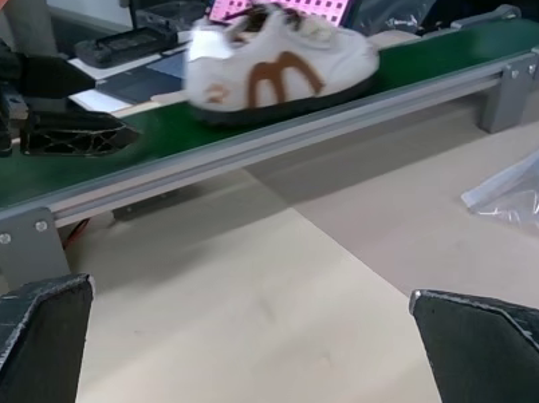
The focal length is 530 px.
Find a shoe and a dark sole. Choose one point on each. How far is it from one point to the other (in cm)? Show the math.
Shoe: at (278, 64), depth: about 36.6 cm
Dark sole: at (290, 110), depth: about 39.0 cm
Offset across the image: about 2.7 cm
Depth offset = 39.0 - 36.6 = 2.4 cm
Straight-line distance = sqrt(offset across the image^2 + depth offset^2) = sqrt(2.7^2 + 2.4^2) = 3.6 cm
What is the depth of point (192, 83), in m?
0.378
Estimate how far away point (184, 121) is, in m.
0.395
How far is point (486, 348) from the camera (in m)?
0.080
